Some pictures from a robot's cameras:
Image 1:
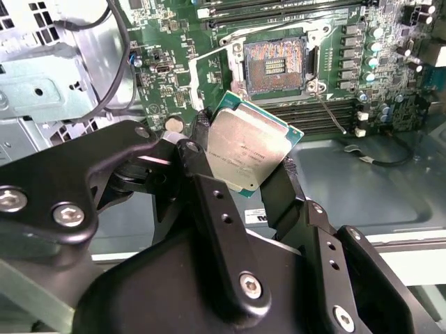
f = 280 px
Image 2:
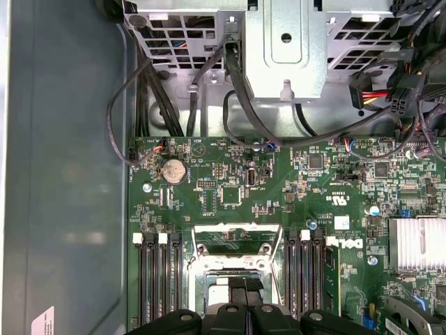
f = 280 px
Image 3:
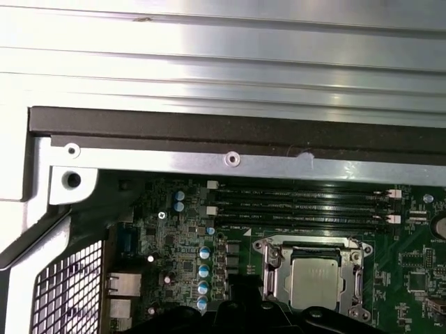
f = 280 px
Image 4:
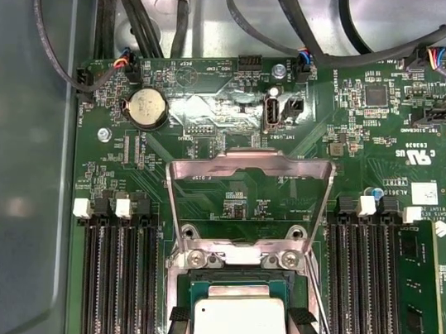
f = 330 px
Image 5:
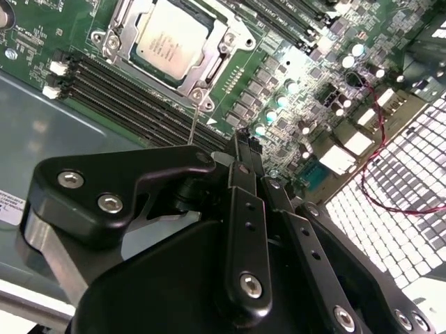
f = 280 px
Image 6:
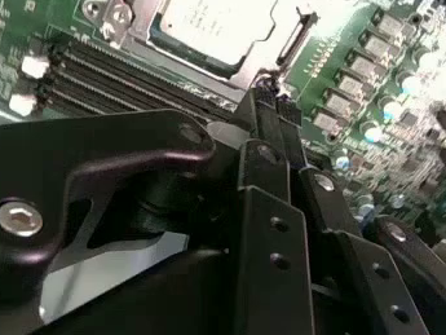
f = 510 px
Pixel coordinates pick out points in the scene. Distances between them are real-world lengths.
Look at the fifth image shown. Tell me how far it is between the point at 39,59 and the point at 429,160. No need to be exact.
28 cm.

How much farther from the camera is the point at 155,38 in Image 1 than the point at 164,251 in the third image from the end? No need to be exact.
9 cm.

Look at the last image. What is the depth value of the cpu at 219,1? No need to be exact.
21 cm.

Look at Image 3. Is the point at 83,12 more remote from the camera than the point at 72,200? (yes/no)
Yes.

